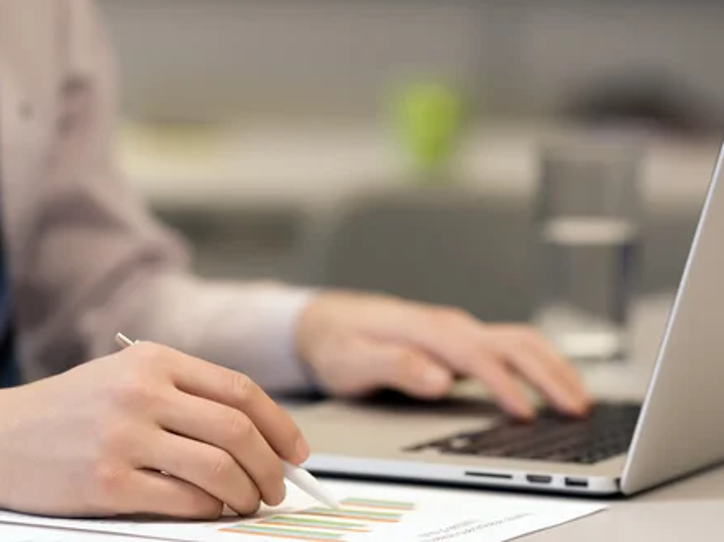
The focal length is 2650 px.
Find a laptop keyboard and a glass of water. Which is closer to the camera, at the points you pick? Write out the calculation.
Laptop keyboard: at (549, 437), depth ≈ 133.4 cm
Glass of water: at (588, 245), depth ≈ 181.2 cm
Comparison: 133.4 < 181.2
Answer: laptop keyboard
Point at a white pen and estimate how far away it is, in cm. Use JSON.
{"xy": [288, 467], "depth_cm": 115.5}
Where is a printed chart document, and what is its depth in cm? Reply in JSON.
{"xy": [339, 531], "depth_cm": 110.8}
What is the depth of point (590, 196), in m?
1.789
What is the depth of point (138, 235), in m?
1.784
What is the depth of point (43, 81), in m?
1.707
